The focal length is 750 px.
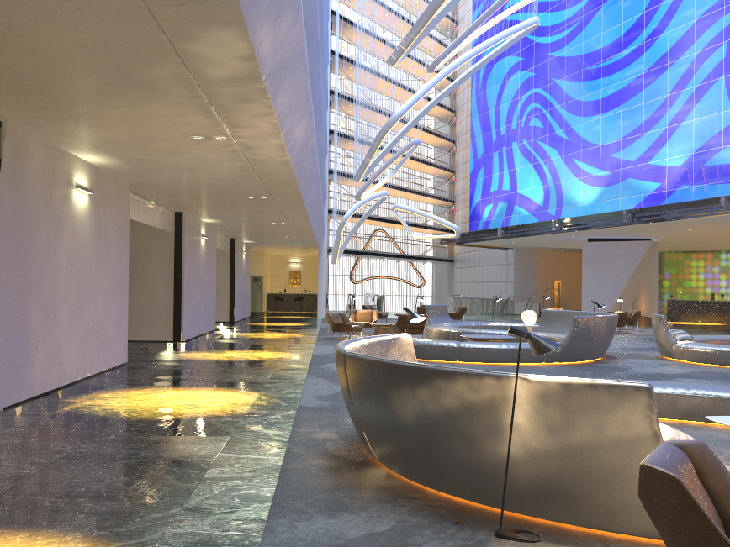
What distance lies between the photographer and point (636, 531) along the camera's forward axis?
4.47 meters

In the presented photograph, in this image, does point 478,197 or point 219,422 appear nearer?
point 219,422

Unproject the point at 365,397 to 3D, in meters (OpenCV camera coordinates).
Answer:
(0.00, 0.96, 5.75)

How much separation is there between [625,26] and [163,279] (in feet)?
78.3

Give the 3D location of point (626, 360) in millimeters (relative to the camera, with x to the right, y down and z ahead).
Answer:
(5616, 1879, 16136)

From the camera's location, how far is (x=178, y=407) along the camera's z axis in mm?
9154

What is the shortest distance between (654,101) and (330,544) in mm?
30507

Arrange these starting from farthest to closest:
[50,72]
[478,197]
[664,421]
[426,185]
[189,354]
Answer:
[426,185] > [478,197] > [189,354] > [664,421] > [50,72]

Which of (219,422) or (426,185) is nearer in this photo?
(219,422)

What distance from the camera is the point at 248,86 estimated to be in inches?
286

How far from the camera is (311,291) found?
155ft

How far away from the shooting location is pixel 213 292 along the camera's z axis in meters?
24.4

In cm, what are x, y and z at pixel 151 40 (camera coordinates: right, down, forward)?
(-169, -185, 590)

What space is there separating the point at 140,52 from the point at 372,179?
92.8 ft

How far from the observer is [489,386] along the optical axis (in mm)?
4734

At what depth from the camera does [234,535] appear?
14.7 feet

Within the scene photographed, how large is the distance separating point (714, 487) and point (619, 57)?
107 ft

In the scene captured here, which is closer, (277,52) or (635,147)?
(277,52)

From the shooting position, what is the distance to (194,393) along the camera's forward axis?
10308mm

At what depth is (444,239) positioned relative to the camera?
45.7 m

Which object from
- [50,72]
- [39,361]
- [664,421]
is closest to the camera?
[50,72]

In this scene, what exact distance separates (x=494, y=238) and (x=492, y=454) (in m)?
37.4

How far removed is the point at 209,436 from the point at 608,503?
4.22 metres
